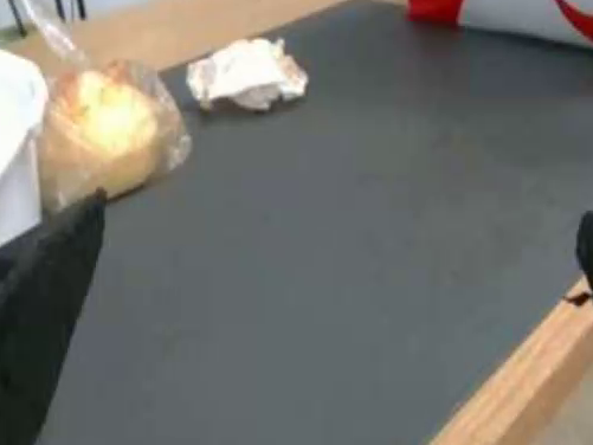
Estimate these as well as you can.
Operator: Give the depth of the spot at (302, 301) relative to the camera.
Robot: about 27.7cm
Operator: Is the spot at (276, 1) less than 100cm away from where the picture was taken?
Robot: yes
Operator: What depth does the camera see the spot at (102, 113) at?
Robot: about 35.6cm
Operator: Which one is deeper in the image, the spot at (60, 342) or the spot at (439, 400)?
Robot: the spot at (439, 400)
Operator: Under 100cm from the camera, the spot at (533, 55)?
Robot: yes
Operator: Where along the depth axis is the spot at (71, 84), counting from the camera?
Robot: about 36.6cm
